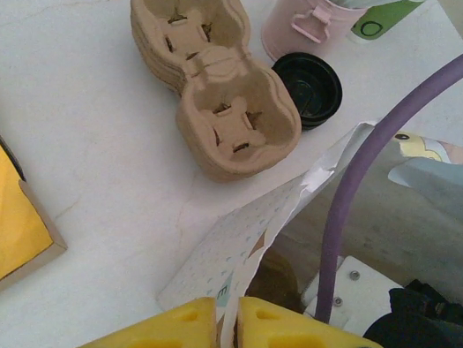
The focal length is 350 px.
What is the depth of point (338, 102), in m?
0.403
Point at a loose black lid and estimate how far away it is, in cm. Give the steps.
Position in the image: (309, 84)
Edges: (295, 52), (327, 118)
Size in the image = √((327 − 295)² + (118 − 52)²) = 73 px
Actual size ≈ 8.6 cm
Depth = focal length × actual size / size in the image = 350 × 8.6 / 73 = 41.2 cm
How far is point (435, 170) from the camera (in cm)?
15.6
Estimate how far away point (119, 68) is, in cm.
39.1
